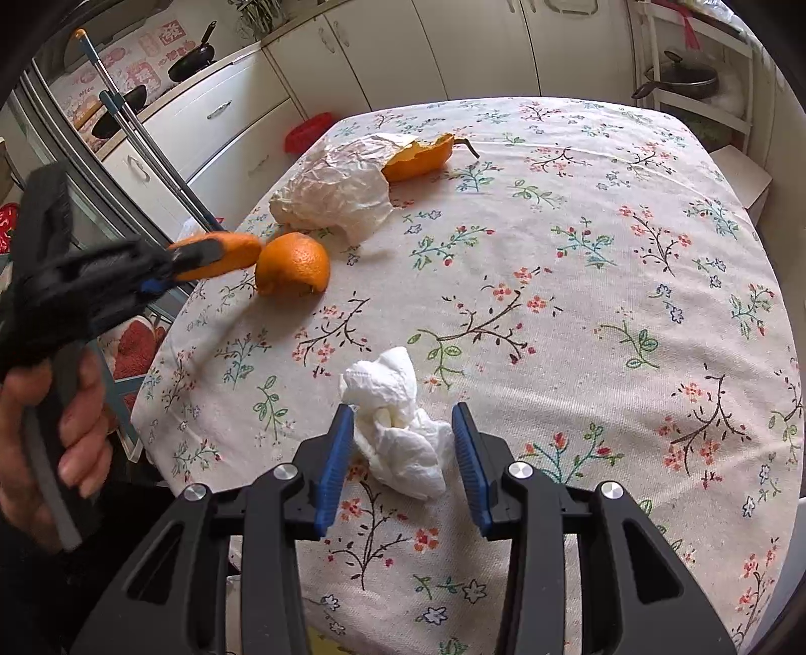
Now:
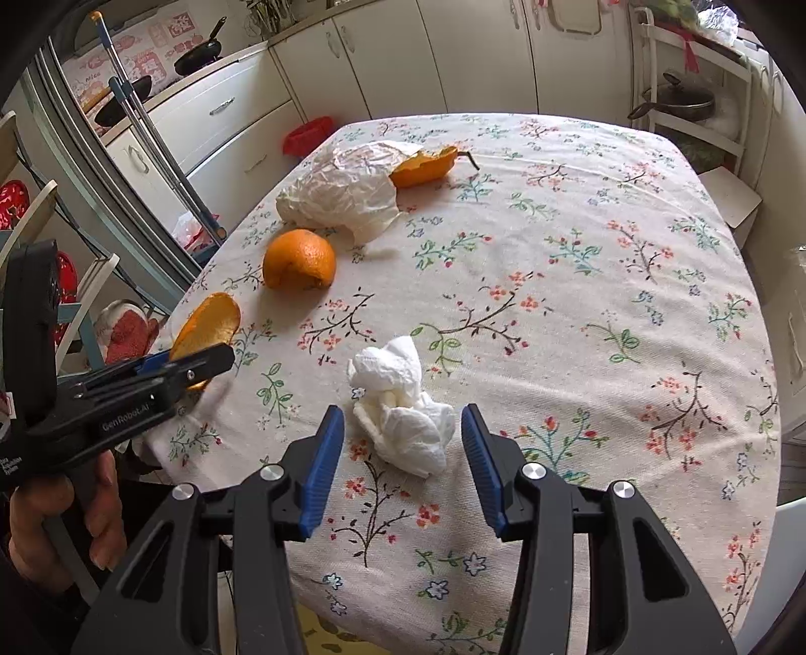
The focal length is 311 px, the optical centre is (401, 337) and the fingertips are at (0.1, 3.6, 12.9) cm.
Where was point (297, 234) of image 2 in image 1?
[289, 238]
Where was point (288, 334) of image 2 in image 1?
[283, 345]
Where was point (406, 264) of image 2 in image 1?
[402, 264]
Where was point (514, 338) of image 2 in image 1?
[520, 343]
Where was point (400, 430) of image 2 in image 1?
[395, 452]
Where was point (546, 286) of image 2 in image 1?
[554, 283]
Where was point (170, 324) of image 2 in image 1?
[170, 337]
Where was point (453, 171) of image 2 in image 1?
[451, 160]
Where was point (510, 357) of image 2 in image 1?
[515, 366]
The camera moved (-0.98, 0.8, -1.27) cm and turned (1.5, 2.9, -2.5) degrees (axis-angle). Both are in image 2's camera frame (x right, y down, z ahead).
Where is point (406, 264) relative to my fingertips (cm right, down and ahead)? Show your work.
In image 1: (402, 264)
Lens distortion: small
Corrected for the turn = (402, 264) rotated by (-1.5, -2.9, 2.5) degrees = (389, 272)
Shift in x = 389 − 406 = -17 px
Pixels from centre = 389 − 401 = -12 px
Depth = (focal length × move right − pixels from centre × move ahead) ÷ shift = (311 × (-0.98) − (-12) × (-1.27)) ÷ (-17) = (-304.78 − 15.24) ÷ (-17) = -320.02 ÷ (-17) = 18.8 cm
Right of the camera = (x − centre x) × depth ÷ focal length = (406 − 401) × 18.8 ÷ 311 = 0.3 cm
Down from the camera = (y − centre y) × depth ÷ focal length = (264 − 337) × 18.8 ÷ 311 = -4.4 cm
Offset = (right, down, depth) − fingertips = (0.3, -4.4, 18.8) − (0.1, 3.6, 12.9) = (0.2, -8.0, 5.9) cm
Is that point where the fingertips would close? no
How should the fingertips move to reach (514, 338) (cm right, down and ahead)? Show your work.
In image 1: (520, 343)
Lens distortion: small
Corrected for the turn = (520, 343) rotated by (-1.5, -2.9, 2.5) degrees = (502, 356)
Shift in y = 356 − 338 = 18 px
Pixels from centre = 356 − 337 = 19 px
Depth = (focal length × move down − pixels from centre × move ahead) ÷ shift = (311 × 0.8 − 19 × (-1.27)) ÷ 18 = (248.8 − (-24.13)) ÷ 18 = 272.93 ÷ 18 = 15.2 cm
Right of the camera ≈ 5.8 cm
Down from the camera ≈ 0.0 cm
Offset = (right, down, depth) − fingertips = (5.8, 0.0, 15.2) − (0.1, 3.6, 12.9) = (5.7, -3.6, 2.3) cm
Is that point where the fingertips would close? no
